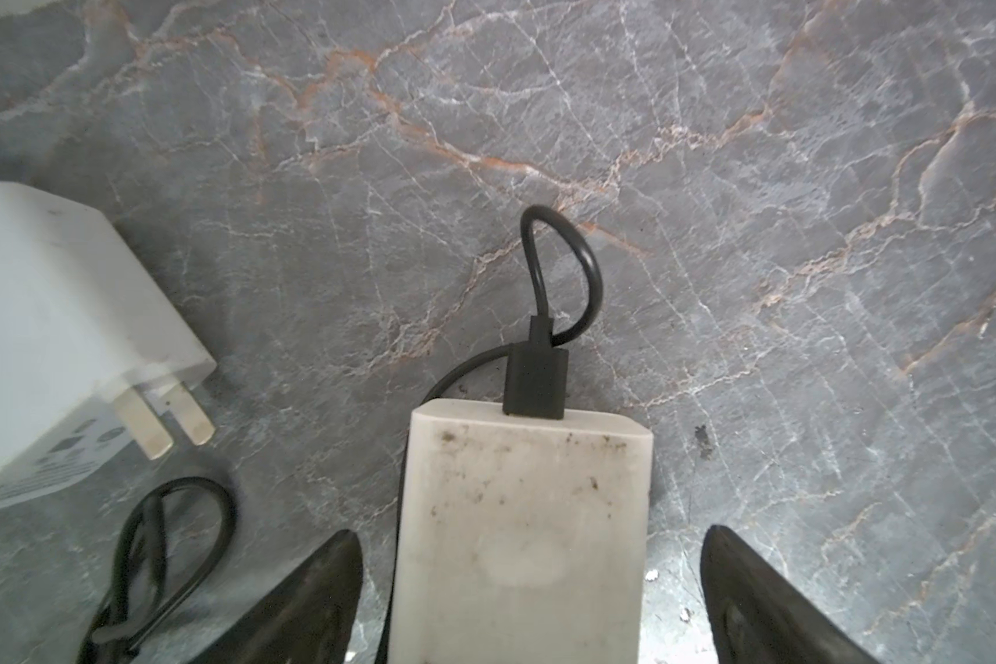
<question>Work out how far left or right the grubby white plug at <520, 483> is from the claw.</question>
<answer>Left by 0.2cm.</answer>
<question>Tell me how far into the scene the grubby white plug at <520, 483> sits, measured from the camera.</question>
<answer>8.2cm.</answer>
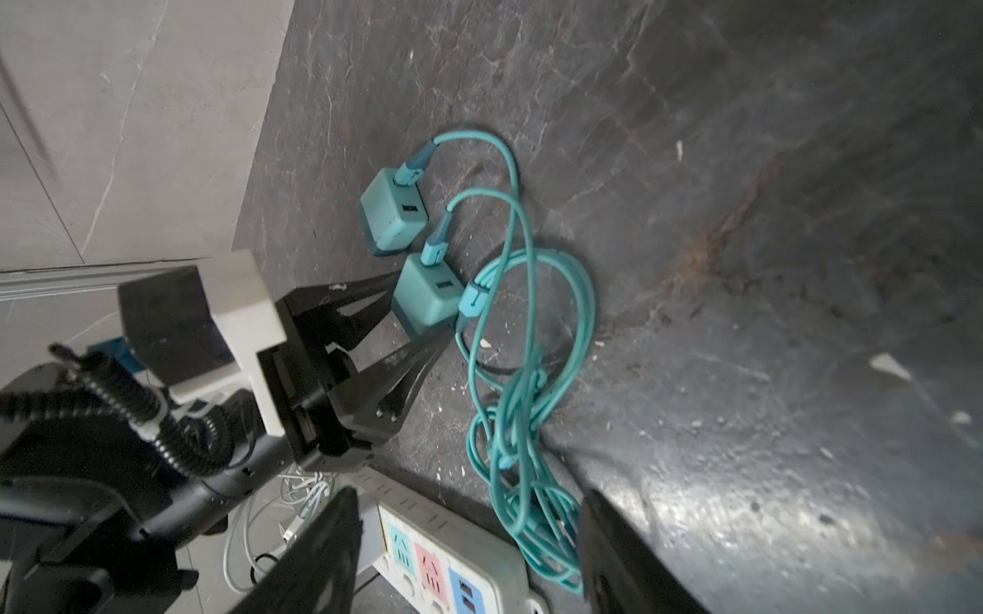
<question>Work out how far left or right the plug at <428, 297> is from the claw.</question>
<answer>Left by 2.3cm.</answer>
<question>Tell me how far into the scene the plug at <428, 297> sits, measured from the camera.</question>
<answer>20.5cm.</answer>
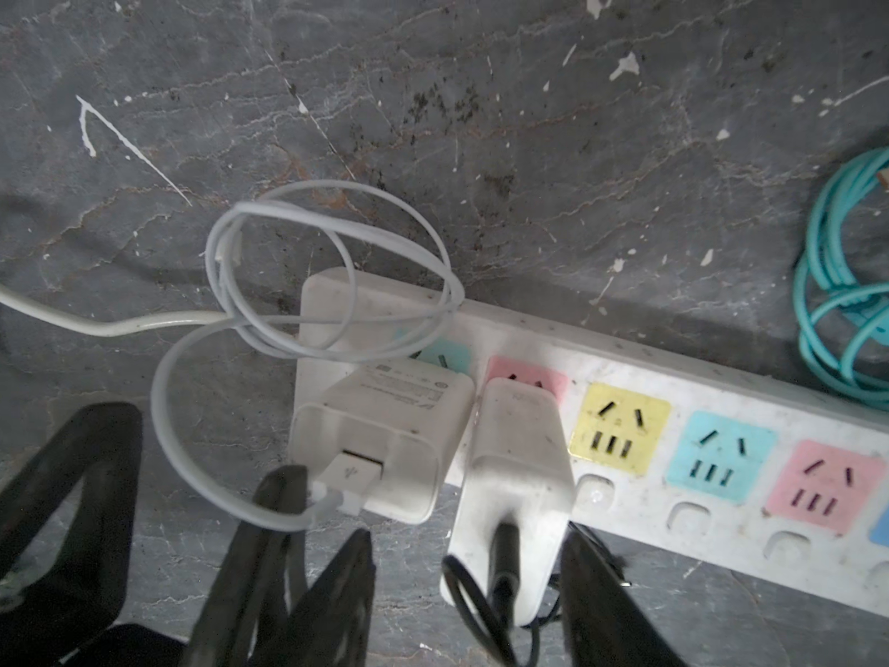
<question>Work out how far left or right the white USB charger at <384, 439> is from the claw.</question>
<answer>Left by 2.2cm.</answer>
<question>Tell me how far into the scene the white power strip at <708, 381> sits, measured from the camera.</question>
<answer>14.7cm.</answer>
